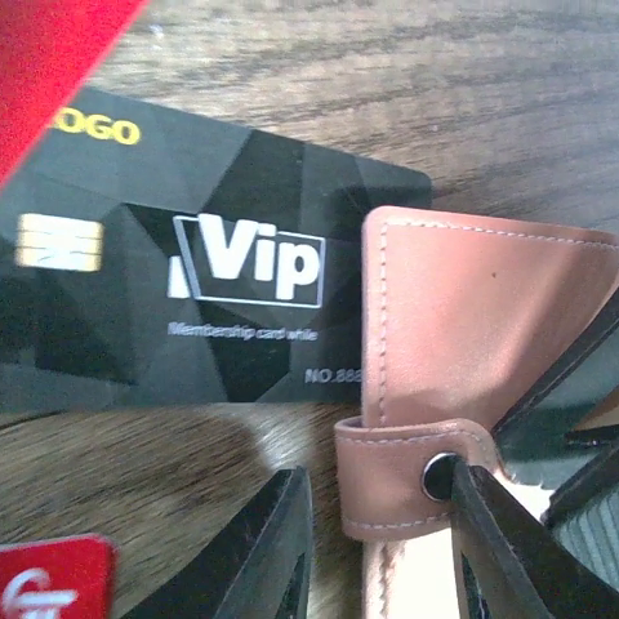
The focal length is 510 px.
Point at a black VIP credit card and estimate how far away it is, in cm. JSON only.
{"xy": [172, 252], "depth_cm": 9.1}
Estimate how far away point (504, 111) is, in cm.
13.6
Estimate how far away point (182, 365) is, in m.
0.092
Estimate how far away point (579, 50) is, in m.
0.153
